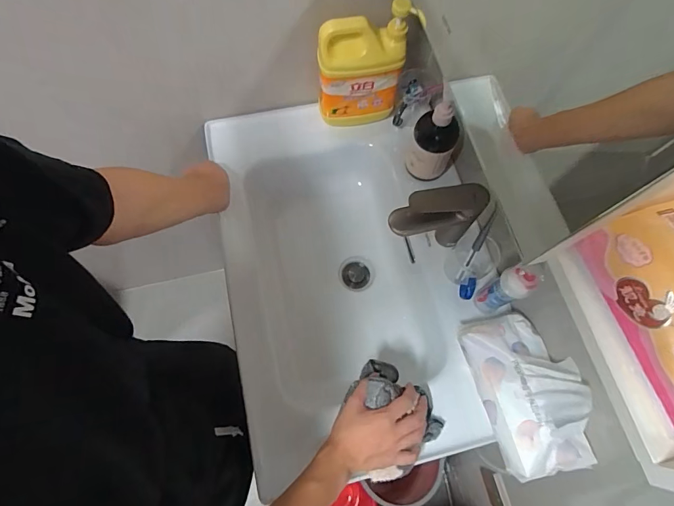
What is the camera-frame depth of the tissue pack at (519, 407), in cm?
53.4
